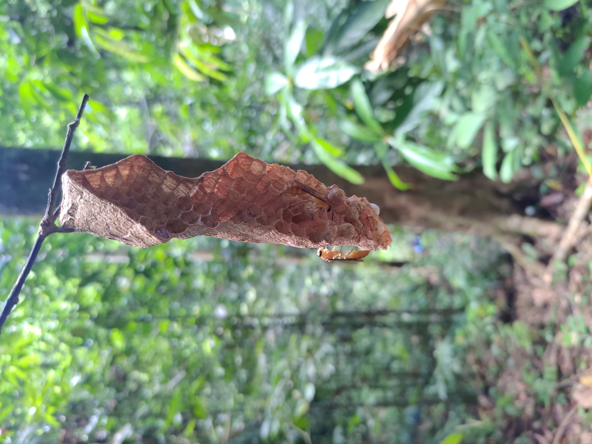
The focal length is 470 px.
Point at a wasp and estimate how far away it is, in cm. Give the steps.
Position in the image: (341, 256)
Endpoints: (317, 254), (367, 255)
Apparent size = sqrt((367 - 317)^2 + (255 - 254)^2) = 50 px
Real size ≈ 1.7 cm
Distance = focal length * real size / apparent size = 470 * 1.7 / 50 = 16.0 cm
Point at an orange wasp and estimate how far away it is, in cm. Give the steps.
Position in the image: (310, 192)
Endpoints: (286, 186), (334, 212)
Apparent size = sqrt((334 - 286)^2 + (212 - 186)^2) = 55 px
Real size ≈ 1.6 cm
Distance = focal length * real size / apparent size = 470 * 1.6 / 55 = 13.7 cm
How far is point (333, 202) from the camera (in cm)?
14.3
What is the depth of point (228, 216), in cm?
13.0
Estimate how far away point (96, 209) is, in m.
0.124
